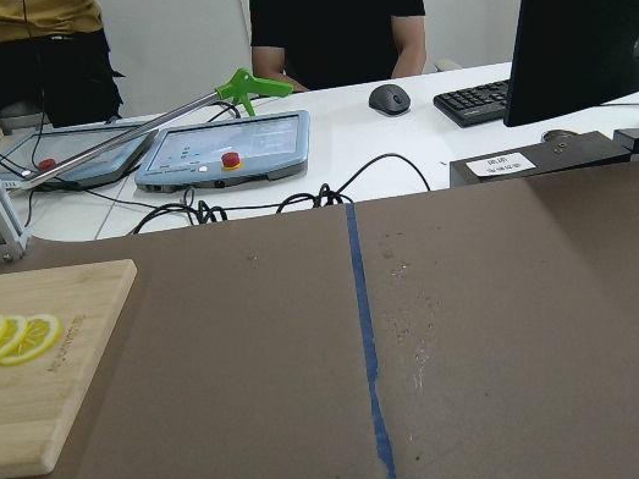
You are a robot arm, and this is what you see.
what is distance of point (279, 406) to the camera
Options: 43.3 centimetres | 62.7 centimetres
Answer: 43.3 centimetres
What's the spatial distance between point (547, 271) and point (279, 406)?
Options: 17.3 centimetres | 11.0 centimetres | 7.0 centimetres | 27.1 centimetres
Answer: 27.1 centimetres
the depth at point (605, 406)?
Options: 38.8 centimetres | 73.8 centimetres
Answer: 38.8 centimetres
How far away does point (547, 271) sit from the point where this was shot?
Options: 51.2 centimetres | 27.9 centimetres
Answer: 51.2 centimetres
